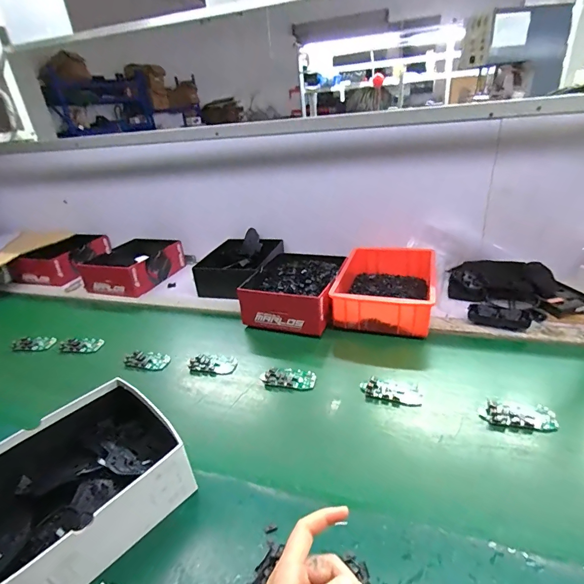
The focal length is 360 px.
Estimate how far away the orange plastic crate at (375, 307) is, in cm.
84.5
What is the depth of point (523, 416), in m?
0.53
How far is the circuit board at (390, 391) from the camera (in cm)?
60.0
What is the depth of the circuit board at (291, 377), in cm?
65.1
